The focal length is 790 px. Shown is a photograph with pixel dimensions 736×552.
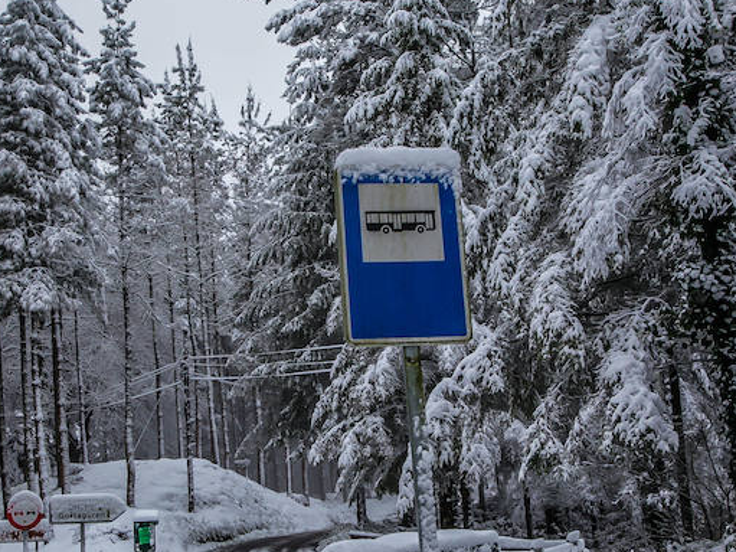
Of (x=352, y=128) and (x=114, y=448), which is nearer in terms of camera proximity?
(x=352, y=128)

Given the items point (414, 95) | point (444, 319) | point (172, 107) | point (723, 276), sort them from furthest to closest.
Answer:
point (172, 107)
point (414, 95)
point (723, 276)
point (444, 319)

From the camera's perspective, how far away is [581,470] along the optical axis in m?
15.1

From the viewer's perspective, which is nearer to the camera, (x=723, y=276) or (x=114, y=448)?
(x=723, y=276)

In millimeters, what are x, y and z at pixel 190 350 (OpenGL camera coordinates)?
(-7522, -3195, -33426)

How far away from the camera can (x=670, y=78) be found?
1106 centimetres

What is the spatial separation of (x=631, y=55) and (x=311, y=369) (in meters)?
15.1

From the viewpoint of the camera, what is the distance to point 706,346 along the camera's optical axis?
11.8 metres

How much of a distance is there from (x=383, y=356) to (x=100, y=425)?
3361cm

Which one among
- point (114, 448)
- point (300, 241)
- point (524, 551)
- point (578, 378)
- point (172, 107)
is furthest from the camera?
point (114, 448)

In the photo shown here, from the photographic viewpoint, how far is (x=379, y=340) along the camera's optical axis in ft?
14.5

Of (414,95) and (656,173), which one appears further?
(414,95)

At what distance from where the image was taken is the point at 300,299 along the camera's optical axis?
24.7m

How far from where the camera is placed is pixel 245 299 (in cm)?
3643

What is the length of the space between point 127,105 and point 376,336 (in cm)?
2694

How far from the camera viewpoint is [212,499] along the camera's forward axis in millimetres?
29438

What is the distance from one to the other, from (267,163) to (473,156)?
21705mm

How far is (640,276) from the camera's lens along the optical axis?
1437 cm

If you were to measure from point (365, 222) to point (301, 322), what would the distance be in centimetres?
1980

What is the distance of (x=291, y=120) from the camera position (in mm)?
23142

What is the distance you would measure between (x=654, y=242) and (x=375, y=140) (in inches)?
275

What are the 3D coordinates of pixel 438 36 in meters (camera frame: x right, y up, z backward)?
(1.46, 4.94, -16.92)

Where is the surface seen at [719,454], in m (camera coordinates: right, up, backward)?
(7.46, -3.80, -16.81)
